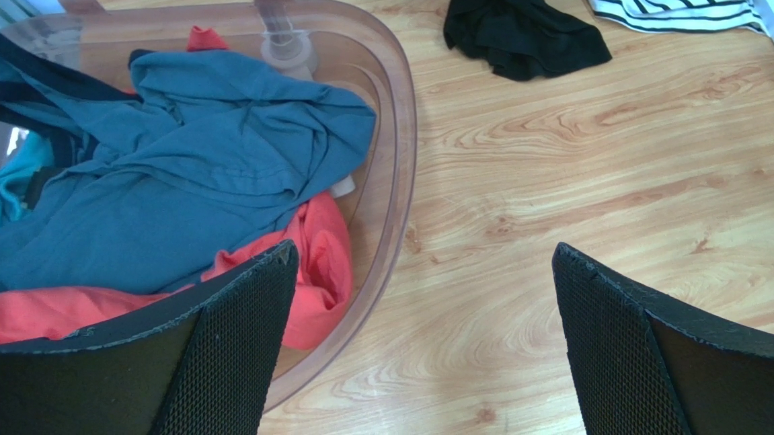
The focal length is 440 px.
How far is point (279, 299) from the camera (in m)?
0.130
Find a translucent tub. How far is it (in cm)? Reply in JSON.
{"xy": [87, 39], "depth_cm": 39.8}
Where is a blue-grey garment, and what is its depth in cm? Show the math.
Location: (239, 138)
Edges: (182, 278), (183, 52)
Span in pixels = sqrt((183 - 182)**2 + (278 - 52)**2) = 226 px
Real span ~ 19.9 cm
Depth = focal length * real span / span in pixels = 440 * 19.9 / 226 = 38.7 cm
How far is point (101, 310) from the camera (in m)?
0.299
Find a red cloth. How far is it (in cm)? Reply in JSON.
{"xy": [39, 312], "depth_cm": 29.1}
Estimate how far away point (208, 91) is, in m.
0.401
